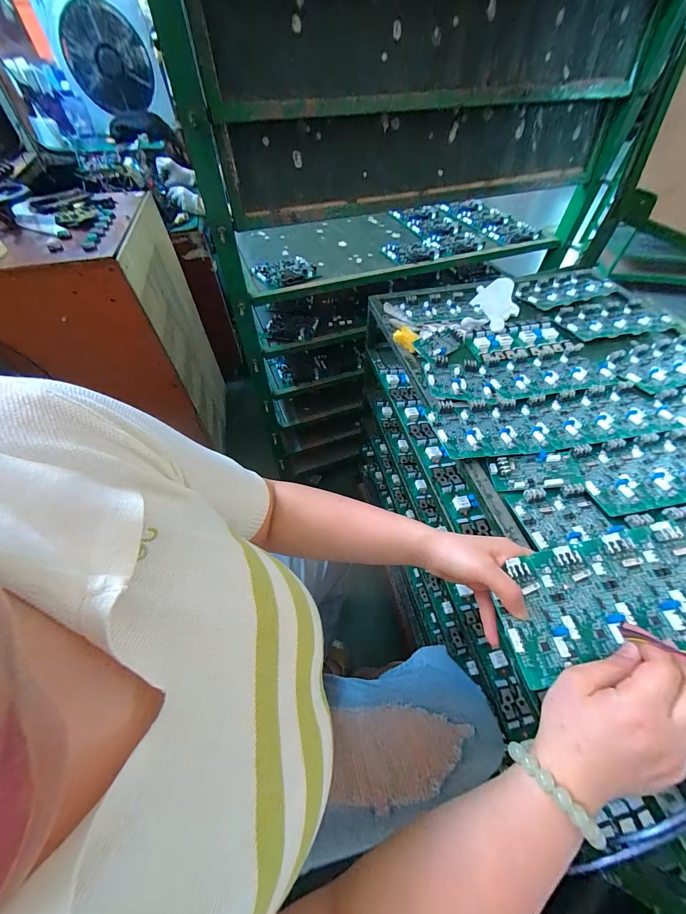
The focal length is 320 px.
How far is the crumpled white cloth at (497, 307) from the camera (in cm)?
64.0
